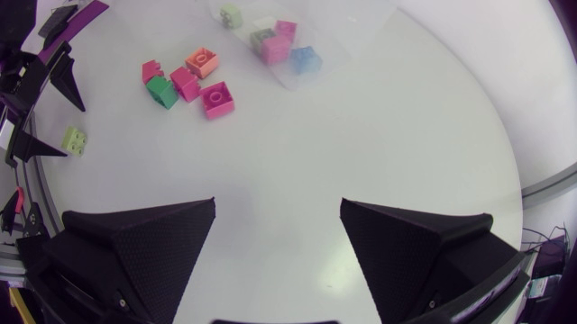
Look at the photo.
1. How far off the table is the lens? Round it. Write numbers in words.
twenty-one centimetres
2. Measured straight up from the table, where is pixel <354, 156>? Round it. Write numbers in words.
zero centimetres
